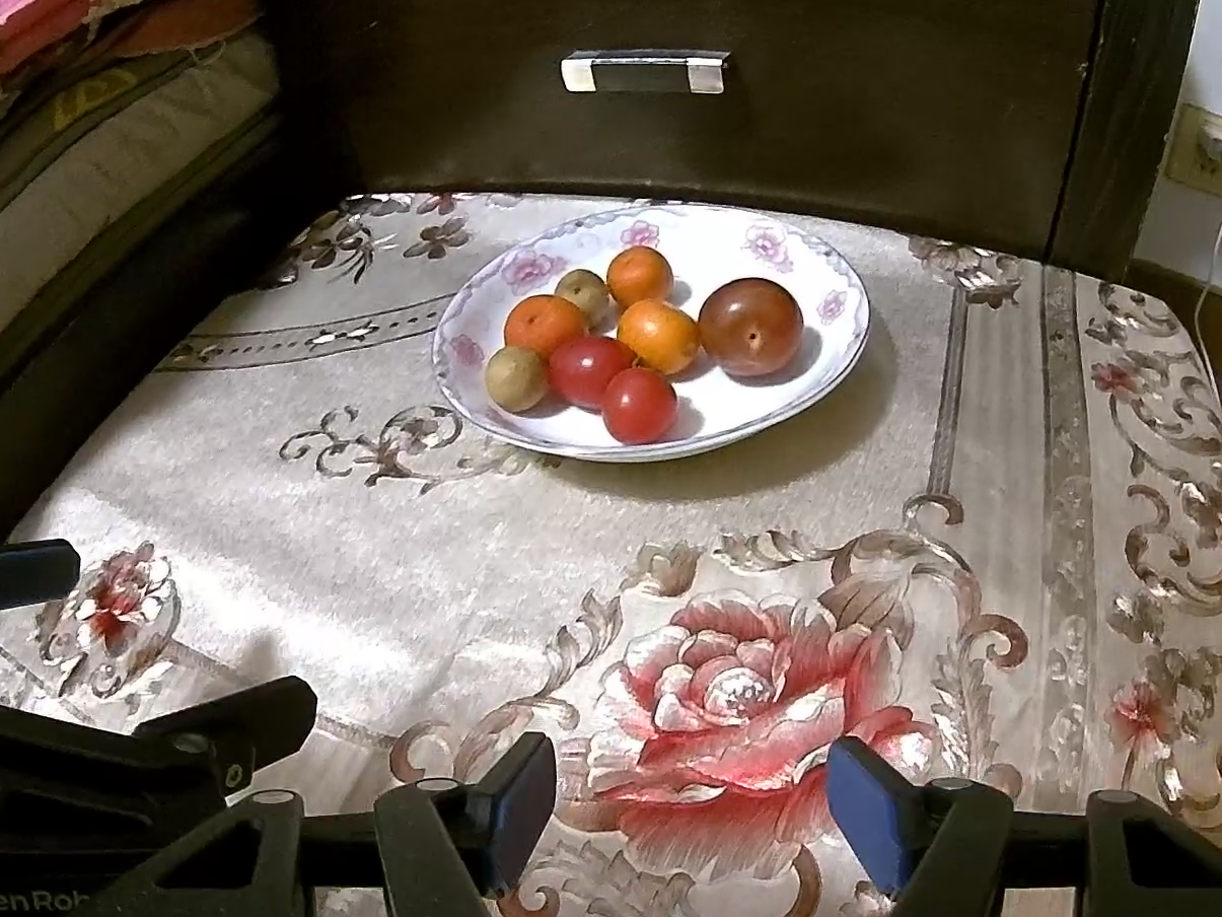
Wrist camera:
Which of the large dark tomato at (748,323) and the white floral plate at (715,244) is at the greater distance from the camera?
white floral plate
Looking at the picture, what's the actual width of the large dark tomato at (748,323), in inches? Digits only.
1.6
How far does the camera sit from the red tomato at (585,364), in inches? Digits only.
10.9
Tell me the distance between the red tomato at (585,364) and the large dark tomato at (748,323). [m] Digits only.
0.064
